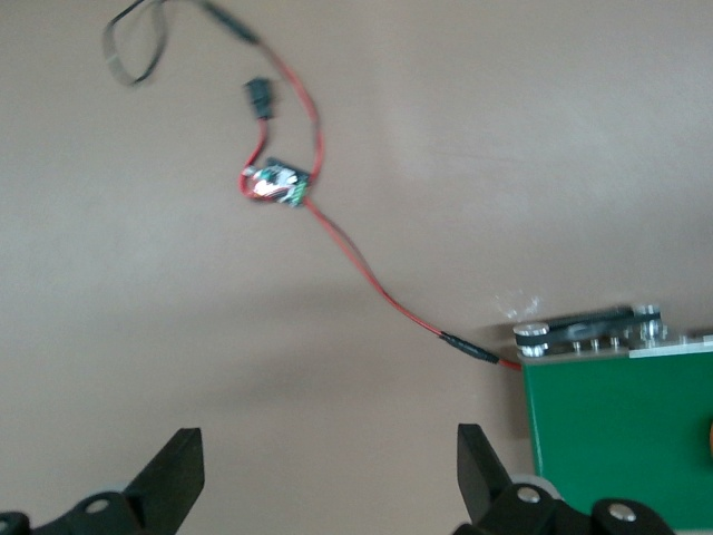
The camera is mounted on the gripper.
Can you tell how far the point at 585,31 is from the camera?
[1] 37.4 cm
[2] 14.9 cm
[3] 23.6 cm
1
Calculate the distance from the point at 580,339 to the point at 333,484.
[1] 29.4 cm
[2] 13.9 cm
1
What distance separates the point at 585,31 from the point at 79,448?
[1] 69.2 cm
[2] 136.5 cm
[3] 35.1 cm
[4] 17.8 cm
1
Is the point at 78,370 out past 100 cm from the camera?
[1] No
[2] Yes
1
